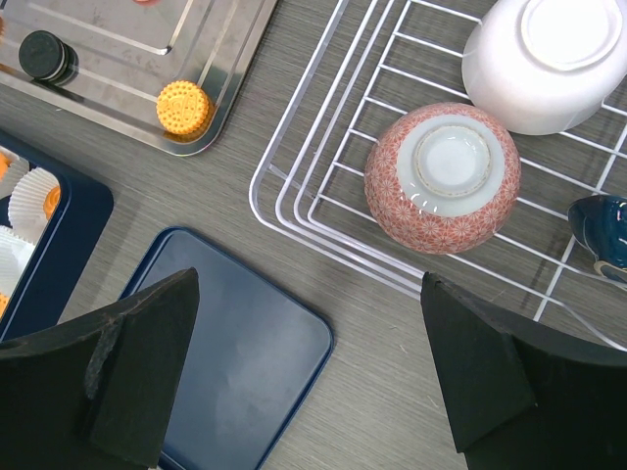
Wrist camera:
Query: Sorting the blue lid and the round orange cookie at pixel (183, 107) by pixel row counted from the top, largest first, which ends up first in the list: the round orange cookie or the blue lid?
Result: The blue lid.
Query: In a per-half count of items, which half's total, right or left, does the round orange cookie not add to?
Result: Right.
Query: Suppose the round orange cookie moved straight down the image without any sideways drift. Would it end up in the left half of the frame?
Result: Yes.
